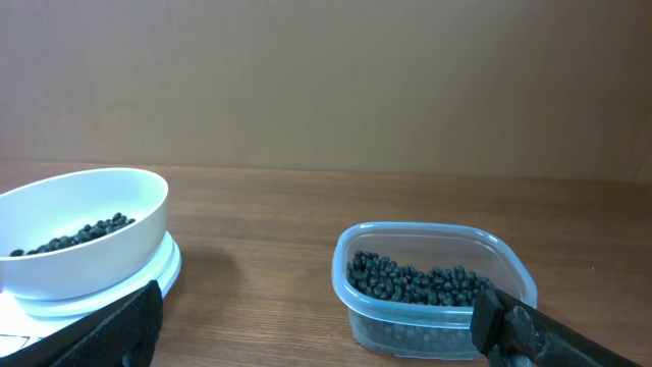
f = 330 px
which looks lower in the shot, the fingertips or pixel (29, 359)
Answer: pixel (29, 359)
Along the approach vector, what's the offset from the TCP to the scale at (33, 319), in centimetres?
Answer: 14 centimetres
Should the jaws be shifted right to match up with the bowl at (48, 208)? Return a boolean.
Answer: false
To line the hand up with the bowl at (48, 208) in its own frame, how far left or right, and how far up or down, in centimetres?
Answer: 30 centimetres to the left, 10 centimetres down
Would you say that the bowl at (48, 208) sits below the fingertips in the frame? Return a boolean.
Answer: false
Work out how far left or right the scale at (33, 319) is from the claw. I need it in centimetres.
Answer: 25 centimetres to the left
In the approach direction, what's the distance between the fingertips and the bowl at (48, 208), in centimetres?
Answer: 24 centimetres
